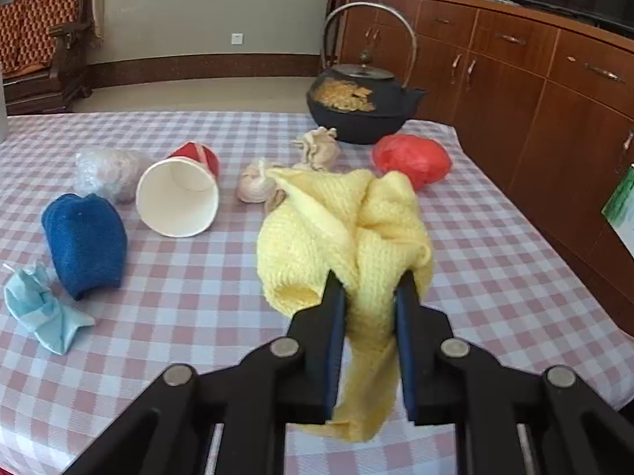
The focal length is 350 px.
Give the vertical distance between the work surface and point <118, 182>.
Measured up from the work surface, point <118, 182> is at 0.027 meters.
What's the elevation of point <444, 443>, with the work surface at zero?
Point <444, 443> is 0.000 meters above the work surface.
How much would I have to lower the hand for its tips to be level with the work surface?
To bring its tips level with the work surface, the hand must descend 0.089 meters.
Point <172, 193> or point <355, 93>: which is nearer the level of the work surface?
Of point <172, 193> and point <355, 93>, point <172, 193> is lower.
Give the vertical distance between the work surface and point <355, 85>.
Relative to the work surface, the height of point <355, 85> is 0.083 meters.
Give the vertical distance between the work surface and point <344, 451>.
Relative to the work surface, the height of point <344, 451> is 0.000 meters.
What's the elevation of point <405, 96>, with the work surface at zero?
Point <405, 96> is 0.075 meters above the work surface.
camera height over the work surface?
The lens's height over the work surface is 0.184 meters.
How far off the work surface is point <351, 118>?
Measured up from the work surface, point <351, 118> is at 0.046 meters.
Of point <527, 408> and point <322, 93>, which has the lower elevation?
Of point <527, 408> and point <322, 93>, point <322, 93> is lower.
